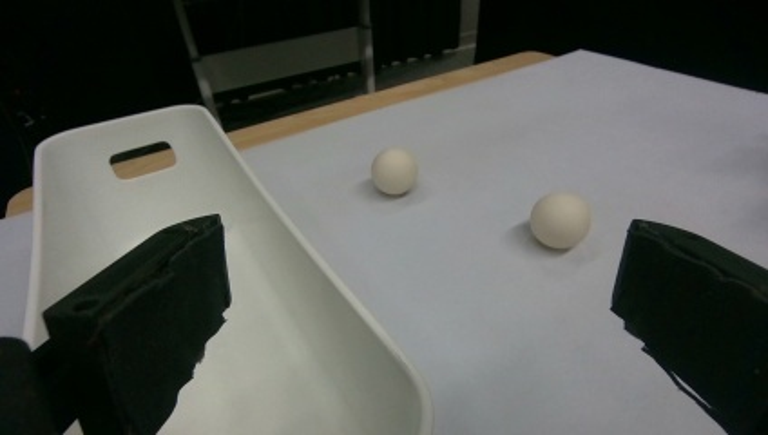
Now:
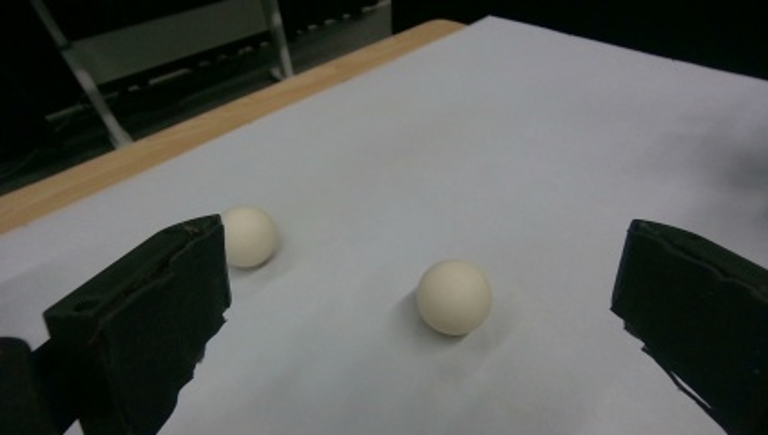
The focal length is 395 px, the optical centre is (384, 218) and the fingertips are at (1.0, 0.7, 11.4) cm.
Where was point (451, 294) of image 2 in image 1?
[560, 212]
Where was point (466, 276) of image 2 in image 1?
[572, 202]
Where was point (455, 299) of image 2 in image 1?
[565, 215]
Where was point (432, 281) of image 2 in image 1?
[544, 206]
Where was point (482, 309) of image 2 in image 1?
[584, 226]
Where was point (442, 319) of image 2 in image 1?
[551, 232]
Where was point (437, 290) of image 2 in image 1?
[548, 211]
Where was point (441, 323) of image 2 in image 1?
[549, 237]
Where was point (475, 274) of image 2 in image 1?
[579, 201]
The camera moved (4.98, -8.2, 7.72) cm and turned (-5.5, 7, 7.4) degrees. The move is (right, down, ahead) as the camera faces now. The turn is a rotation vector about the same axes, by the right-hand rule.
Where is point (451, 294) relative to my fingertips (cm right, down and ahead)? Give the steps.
Match in image 1: (560, 212)
Lens distortion: small
With the camera's turn undone = (560, 212) rotated by (5.5, -7, -7.4) degrees = (502, 156)
Disparity in y = 156 − 294 = -138 px
Pixels from centre = 156 − 218 = -62 px
Depth = (focal length × move down − pixels from centre × move ahead) ÷ disparity = (395 × (-8.2) − (-62) × 7.72) ÷ (-138) = (-3239 − (-478.64)) ÷ (-138) = -2760.36 ÷ (-138) = 20.0 cm
Right of the camera = (x − centre x) × depth ÷ focal length = (451 − 384) × 20.0 ÷ 395 = 3.4 cm
Down from the camera = (y − centre y) × depth ÷ focal length = (294 − 218) × 20.0 ÷ 395 = 3.8 cm
Offset = (right, down, depth) − fingertips = (3.4, 3.8, 20.0) − (1.0, 0.7, 11.4) = (2.4, 3.1, 8.6) cm
Would the fingertips close on that exact spot? no
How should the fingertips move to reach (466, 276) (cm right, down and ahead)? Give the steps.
Match in image 1: (572, 202)
Lens distortion: small
With the camera's turn undone = (572, 202) rotated by (5.5, -7, -7.4) degrees = (512, 145)
Disparity in y = 145 − 276 = -131 px
Pixels from centre = 145 − 218 = -73 px
Depth = (focal length × move down − pixels from centre × move ahead) ÷ disparity = (395 × (-8.2) − (-73) × 7.72) ÷ (-131) = (-3239 − (-563.56)) ÷ (-131) = -2675.44 ÷ (-131) = 20.4 cm
Right of the camera = (x − centre x) × depth ÷ focal length = (466 − 384) × 20.4 ÷ 395 = 4.2 cm
Down from the camera = (y − centre y) × depth ÷ focal length = (276 − 218) × 20.4 ÷ 395 = 3.0 cm
Offset = (right, down, depth) − fingertips = (4.2, 3.0, 20.4) − (1.0, 0.7, 11.4) = (3.2, 2.3, 9.0) cm
Would the fingertips close on that exact spot? no
